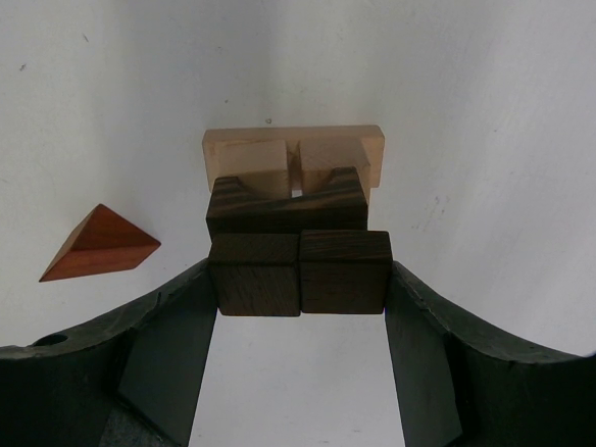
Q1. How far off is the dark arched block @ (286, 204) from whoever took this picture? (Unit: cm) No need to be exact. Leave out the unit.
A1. 15

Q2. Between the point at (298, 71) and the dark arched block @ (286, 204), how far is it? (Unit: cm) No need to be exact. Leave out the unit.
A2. 8

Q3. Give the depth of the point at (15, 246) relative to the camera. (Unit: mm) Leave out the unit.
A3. 243

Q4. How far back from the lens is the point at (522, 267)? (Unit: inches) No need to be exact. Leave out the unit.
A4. 11

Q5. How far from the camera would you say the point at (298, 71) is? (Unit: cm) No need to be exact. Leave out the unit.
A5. 19

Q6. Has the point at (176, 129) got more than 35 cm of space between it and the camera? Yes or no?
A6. no

